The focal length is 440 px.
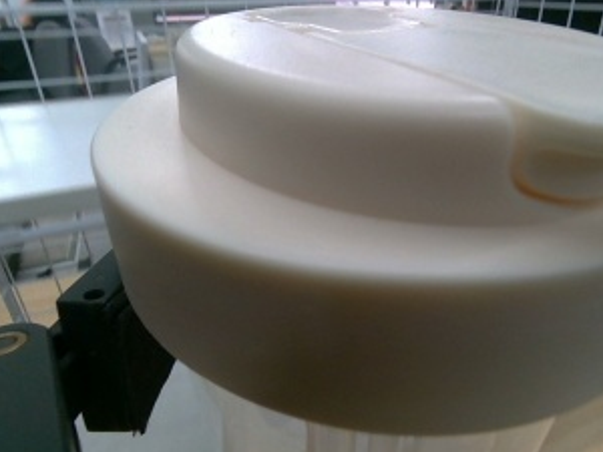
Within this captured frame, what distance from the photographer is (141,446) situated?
27.4cm

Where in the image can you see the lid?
(409, 191)

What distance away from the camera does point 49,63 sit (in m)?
2.849

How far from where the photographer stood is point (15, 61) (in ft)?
8.975

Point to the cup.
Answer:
(378,444)

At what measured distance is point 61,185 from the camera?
0.148 meters
